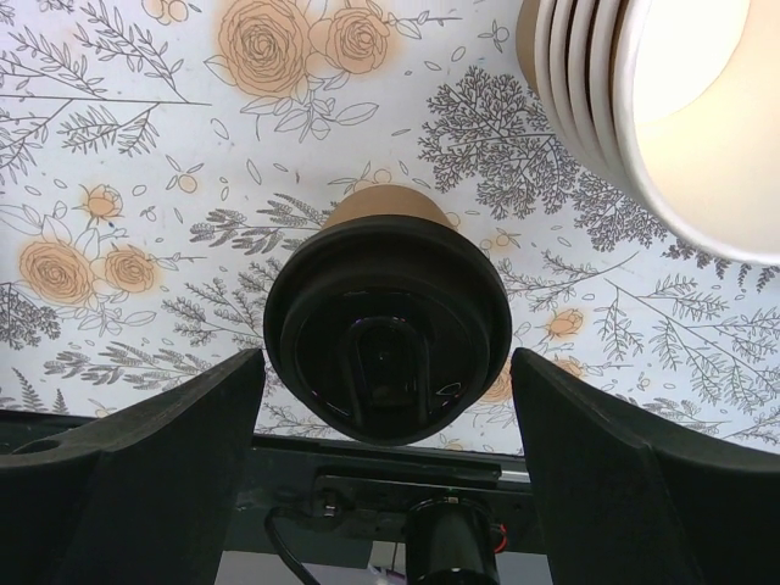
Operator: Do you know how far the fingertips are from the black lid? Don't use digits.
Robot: twelve millimetres
